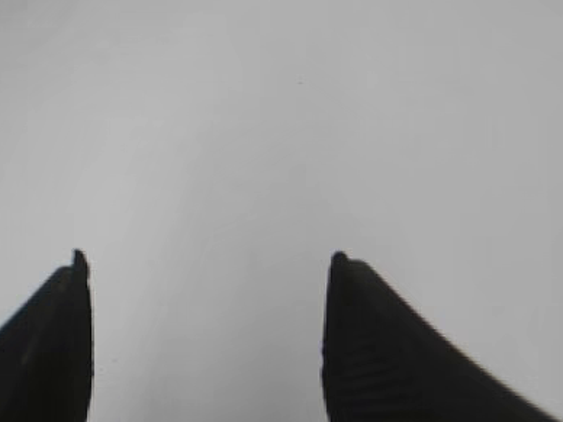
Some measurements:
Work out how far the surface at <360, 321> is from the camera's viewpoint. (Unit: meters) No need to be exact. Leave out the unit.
0.10
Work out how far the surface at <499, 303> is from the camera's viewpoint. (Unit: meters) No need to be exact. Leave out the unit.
0.39
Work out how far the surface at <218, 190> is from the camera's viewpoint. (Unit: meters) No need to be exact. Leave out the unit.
0.39
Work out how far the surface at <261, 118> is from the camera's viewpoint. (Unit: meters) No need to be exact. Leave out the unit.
0.42
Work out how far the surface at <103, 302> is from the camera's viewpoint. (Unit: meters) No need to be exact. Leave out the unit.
0.35
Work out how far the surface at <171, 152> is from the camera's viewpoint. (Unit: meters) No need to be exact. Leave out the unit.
0.40
